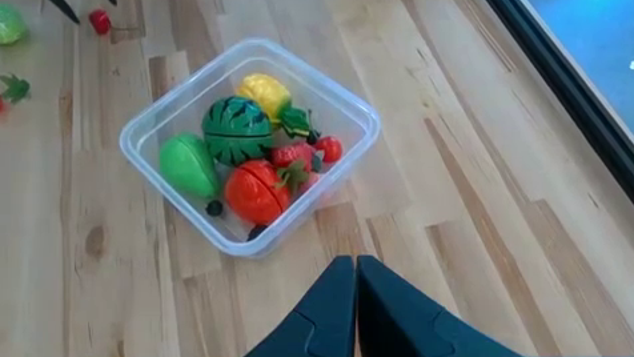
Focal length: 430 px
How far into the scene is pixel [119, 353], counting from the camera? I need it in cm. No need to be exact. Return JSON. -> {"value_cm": 34}
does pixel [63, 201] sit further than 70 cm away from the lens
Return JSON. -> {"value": false}
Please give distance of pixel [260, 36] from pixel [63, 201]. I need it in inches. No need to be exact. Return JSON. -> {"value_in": 11}
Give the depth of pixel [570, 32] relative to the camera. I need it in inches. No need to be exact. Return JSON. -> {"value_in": 65}
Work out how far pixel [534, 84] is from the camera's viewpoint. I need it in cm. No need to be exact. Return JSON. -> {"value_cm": 46}
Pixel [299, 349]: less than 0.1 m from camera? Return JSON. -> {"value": true}
